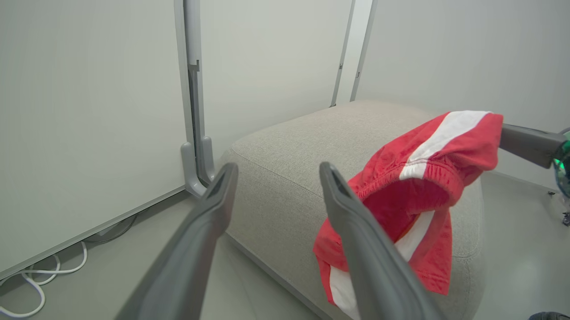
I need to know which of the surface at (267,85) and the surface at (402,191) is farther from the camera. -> the surface at (267,85)
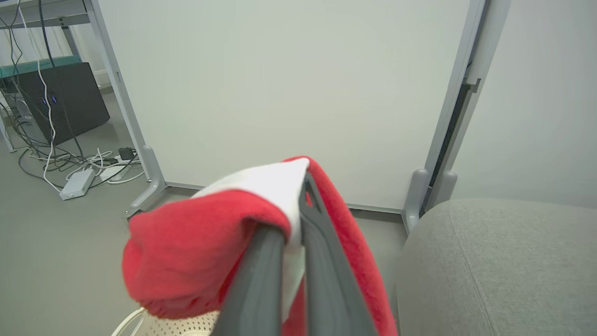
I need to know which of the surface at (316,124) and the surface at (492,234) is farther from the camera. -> the surface at (316,124)
